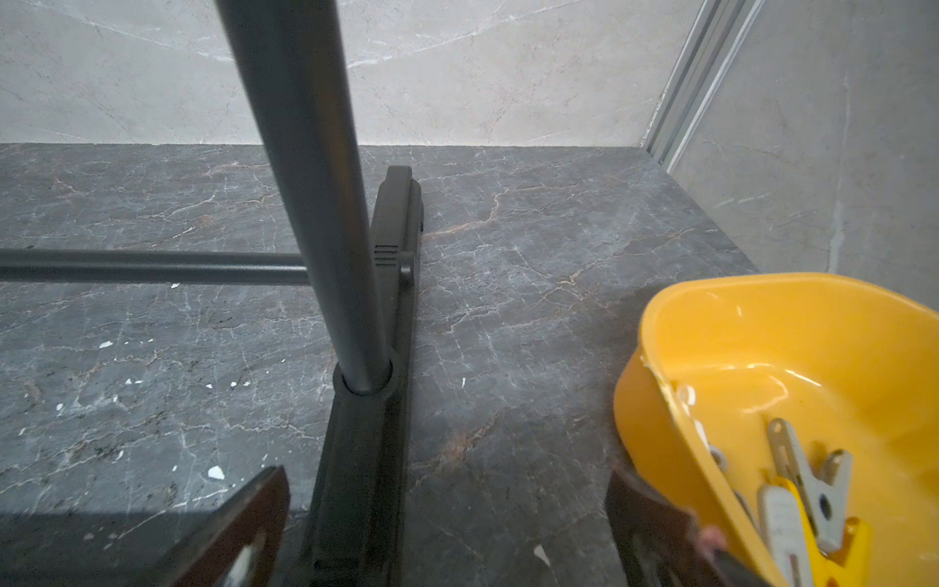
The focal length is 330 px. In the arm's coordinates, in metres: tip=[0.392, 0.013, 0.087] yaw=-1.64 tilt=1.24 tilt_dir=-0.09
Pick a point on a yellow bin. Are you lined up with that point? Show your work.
Yellow bin: pixel (813, 349)
Going straight down, the gripper lands at: (447, 538)
Offset right in the picture ≈ 0.215 m
Offset up in the picture ≈ 0.085 m
Picture right, in the arm's axes = (cos(yaw), sin(yaw)) = (cos(-1.64), sin(-1.64)) = (-0.069, -0.998)
Picture up, in the arm's axes = (-sin(yaw), cos(yaw)) = (0.998, -0.069)
Move = offset right * picture right + offset up * picture up = 0.215 * (-0.069, -0.998) + 0.085 * (0.998, -0.069) = (0.070, -0.220) m
Target = tip + move = (0.392, 0.013) + (0.070, -0.220) = (0.462, -0.207) m
Length of the move = sqrt(0.070^2 + (-0.220)^2) = 0.231 m
Lined up (within 0.02 m)? 0.231 >= 0.02, so no
